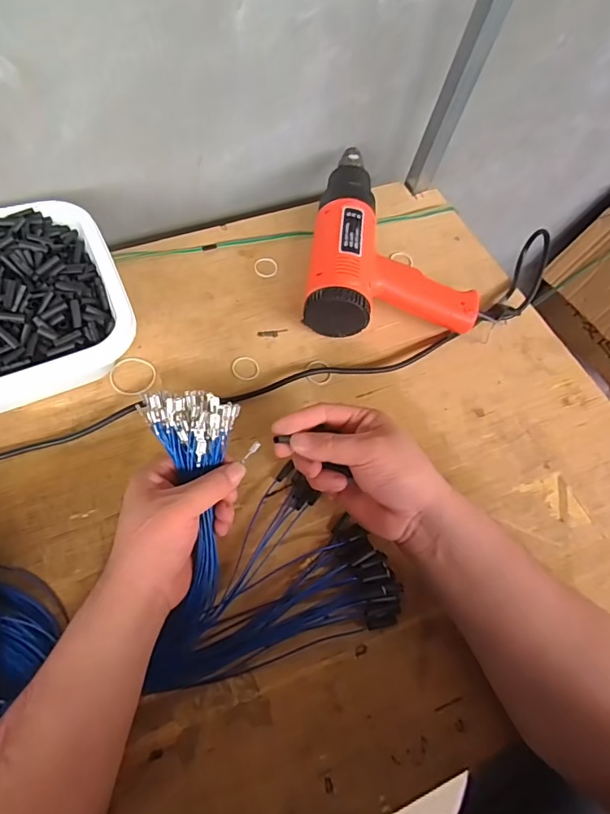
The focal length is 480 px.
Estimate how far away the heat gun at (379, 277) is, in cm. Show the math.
Endpoints: (350, 148), (350, 336)
Physical size ≈ 22.4 cm
Apparent size = 336 − 148 = 188 px
Depth = focal length × physical size / apparent size = 480 × 22.4 / 188 = 57.2 cm
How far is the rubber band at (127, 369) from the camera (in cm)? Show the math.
Endpoints: (108, 376), (158, 376)
Physical size ≈ 5.2 cm
Apparent size = 158 − 108 = 50 px
Depth = focal length × physical size / apparent size = 480 × 5.2 / 50 = 49.9 cm
